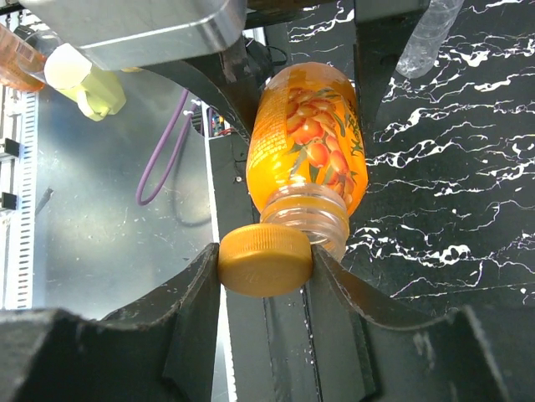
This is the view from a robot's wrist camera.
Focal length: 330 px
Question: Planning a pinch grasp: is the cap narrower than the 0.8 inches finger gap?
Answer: no

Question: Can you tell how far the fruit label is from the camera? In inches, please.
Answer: 5.9

